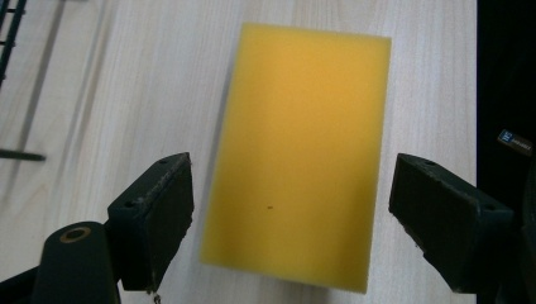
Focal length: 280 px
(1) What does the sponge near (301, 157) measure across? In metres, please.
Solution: Around 0.069 metres, I'd say.
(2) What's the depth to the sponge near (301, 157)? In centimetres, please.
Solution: Around 11.7 centimetres.
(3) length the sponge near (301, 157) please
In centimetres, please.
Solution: It comes to about 10.8 centimetres.
